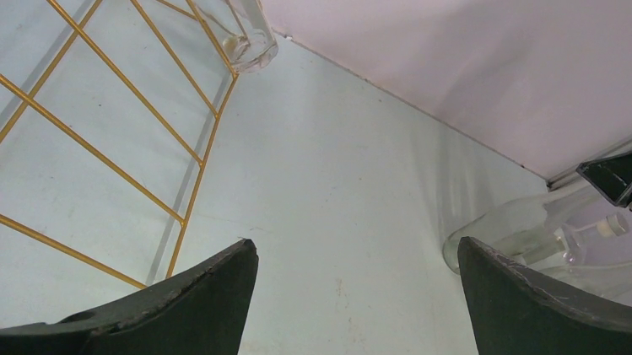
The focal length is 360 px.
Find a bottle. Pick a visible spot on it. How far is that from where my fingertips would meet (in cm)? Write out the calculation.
Where the fingertips would meet: pixel (354, 246), depth ≈ 14.9 cm
Bottle: pixel (527, 218), depth ≈ 53.5 cm
Forward = object depth - fingertip depth = 53.5 - 14.9 = 38.6 cm
Right of the fingertips ≈ 25.1 cm
Down from the fingertips ≈ 0.6 cm
Straight-line distance = √(forward² + right² + down²) = √(38.6² + 25.1² + 0.6²) = 46.0 cm
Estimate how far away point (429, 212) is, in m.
0.667
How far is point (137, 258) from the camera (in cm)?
38.0
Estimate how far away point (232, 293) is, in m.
0.120
